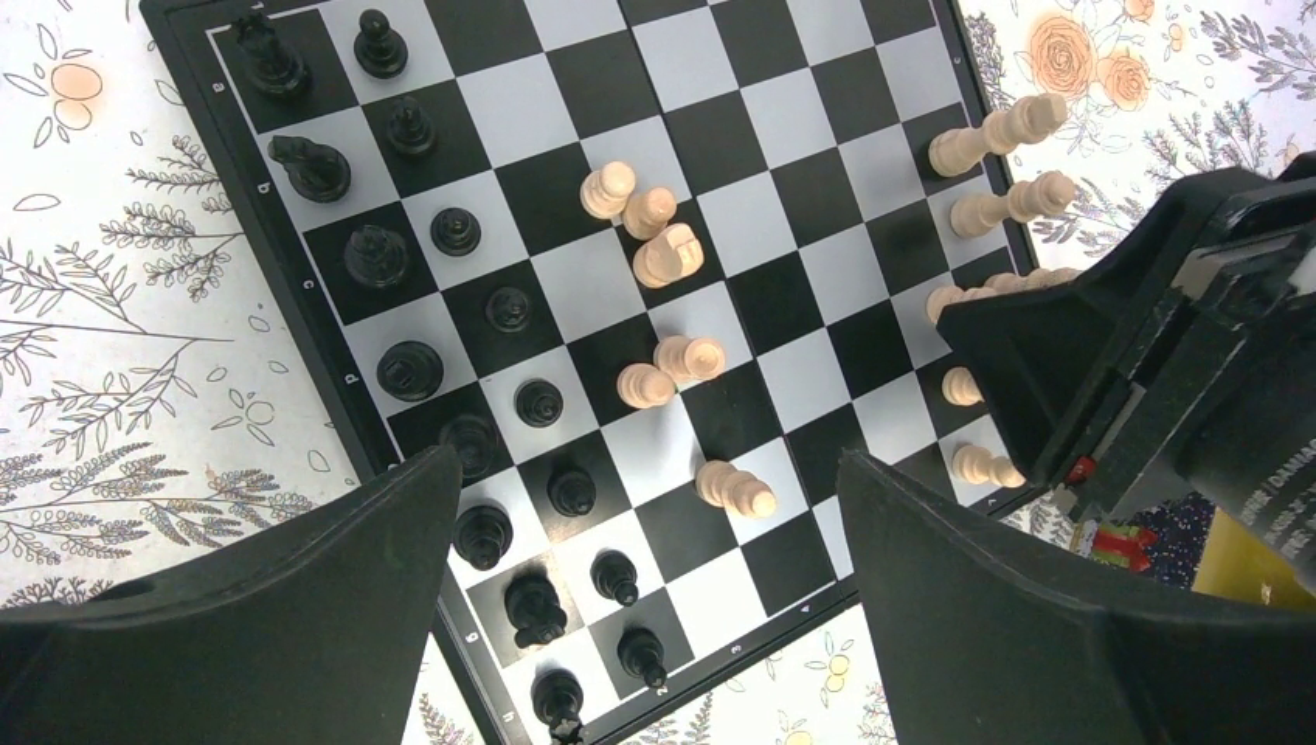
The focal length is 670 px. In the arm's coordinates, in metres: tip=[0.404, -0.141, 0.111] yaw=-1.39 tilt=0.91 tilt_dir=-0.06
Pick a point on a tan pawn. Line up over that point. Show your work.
Tan pawn: pixel (646, 387)
Where the gripper would land: (580, 432)
Gap right in the picture ~ 0.017 m
Gap up in the picture ~ 0.016 m
Picture right, in the arm's axes = (cos(yaw), sin(yaw)) = (cos(-1.39), sin(-1.39)) = (0.180, -0.984)
Picture up, in the arm's axes = (-sin(yaw), cos(yaw)) = (0.984, 0.180)
Move = gap right * picture right + gap up * picture up = 0.017 * (0.180, -0.984) + 0.016 * (0.984, 0.180) = (0.019, -0.014) m
Target = tip + move = (0.404, -0.141) + (0.019, -0.014) = (0.423, -0.155) m
Distance to move = sqrt(0.019**2 + (-0.014)**2) = 0.024 m
Lined up to begin with (within 0.02 m)? 0.024 >= 0.02, so no
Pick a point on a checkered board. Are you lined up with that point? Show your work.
Checkered board: pixel (775, 104)
Where the gripper would land: (580, 432)
Gap right in the picture ~ 0.073 m
Gap up in the picture ~ 0.122 m
Picture right, in the arm's axes = (cos(yaw), sin(yaw)) = (cos(-1.39), sin(-1.39)) = (0.180, -0.984)
Picture up, in the arm's axes = (-sin(yaw), cos(yaw)) = (0.984, 0.180)
Move = gap right * picture right + gap up * picture up = 0.073 * (0.180, -0.984) + 0.122 * (0.984, 0.180) = (0.133, -0.050) m
Target = tip + move = (0.404, -0.141) + (0.133, -0.050) = (0.537, -0.191) m
Distance to move = sqrt(0.133**2 + (-0.050)**2) = 0.142 m
Lined up (within 0.02 m)? 0.142 >= 0.02, so no
